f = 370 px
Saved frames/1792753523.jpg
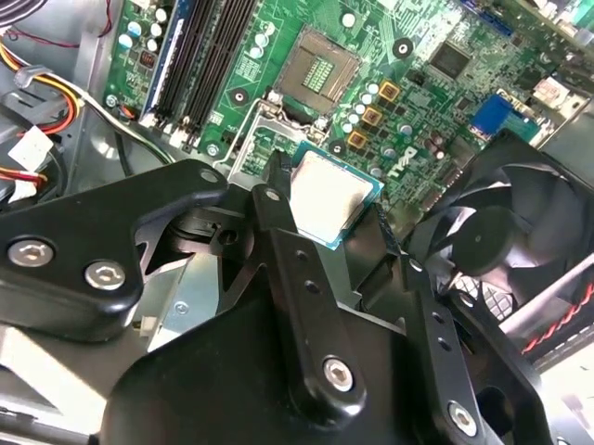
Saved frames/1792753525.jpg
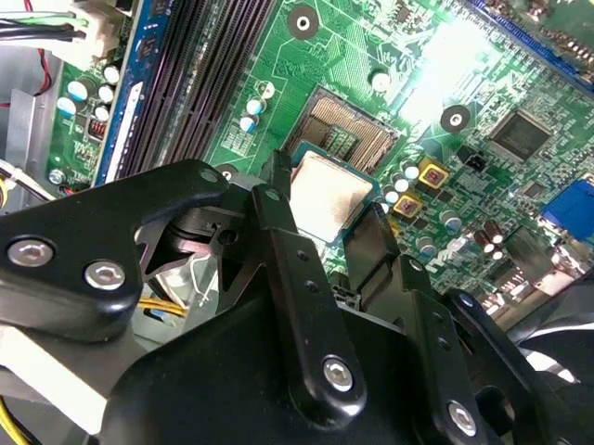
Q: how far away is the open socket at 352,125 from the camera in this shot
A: roughly 159 mm
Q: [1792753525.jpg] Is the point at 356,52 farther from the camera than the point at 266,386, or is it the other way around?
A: the point at 356,52
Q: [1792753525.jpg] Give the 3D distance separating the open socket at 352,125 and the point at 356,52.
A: roughly 29 mm
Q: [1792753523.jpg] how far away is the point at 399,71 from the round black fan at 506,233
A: roughly 121 mm
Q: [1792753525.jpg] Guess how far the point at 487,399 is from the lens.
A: roughly 99 mm
